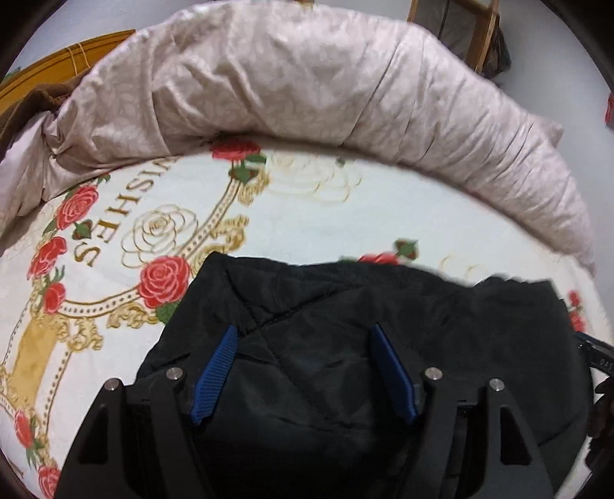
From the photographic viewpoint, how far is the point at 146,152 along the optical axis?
325mm

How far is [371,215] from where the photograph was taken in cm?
30.6

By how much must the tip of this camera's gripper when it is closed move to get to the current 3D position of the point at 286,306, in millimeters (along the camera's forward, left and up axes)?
(12, 10, 7)

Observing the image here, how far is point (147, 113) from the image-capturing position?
277 millimetres

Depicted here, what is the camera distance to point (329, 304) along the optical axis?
141 millimetres

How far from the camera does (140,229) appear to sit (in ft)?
0.80

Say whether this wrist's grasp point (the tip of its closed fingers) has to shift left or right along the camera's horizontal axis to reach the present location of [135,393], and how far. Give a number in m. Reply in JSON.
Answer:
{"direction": "left", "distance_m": 0.062}

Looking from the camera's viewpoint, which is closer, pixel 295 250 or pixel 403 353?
pixel 403 353

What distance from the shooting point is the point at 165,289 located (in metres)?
0.20

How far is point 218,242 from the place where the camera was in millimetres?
246

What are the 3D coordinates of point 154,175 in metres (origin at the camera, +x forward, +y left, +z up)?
(0.310, 0.245, 0.141)

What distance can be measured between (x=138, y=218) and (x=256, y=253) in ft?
0.58

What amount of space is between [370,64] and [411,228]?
296mm

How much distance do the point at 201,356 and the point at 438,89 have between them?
53.4cm

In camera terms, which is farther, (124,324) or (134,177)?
(134,177)

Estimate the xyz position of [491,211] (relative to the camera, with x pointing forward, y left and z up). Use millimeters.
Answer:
(393, -417, 113)

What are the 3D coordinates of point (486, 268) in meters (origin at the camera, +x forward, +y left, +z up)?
(0.277, -0.276, -0.009)

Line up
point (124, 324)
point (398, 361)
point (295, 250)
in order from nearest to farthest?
point (398, 361), point (124, 324), point (295, 250)

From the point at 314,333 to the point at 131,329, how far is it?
0.17 metres

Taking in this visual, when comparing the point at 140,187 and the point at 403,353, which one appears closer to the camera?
the point at 403,353

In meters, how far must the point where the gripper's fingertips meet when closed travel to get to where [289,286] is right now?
0.03

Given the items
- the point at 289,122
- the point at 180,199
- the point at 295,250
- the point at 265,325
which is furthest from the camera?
the point at 289,122

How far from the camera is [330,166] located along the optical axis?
37.4 centimetres

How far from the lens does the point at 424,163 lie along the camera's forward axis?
407 mm

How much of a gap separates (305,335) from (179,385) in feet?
0.25

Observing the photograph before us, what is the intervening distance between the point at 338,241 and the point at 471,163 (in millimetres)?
362

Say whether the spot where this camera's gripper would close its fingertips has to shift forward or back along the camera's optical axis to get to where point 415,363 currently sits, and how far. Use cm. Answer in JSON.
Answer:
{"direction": "back", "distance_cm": 5.0}
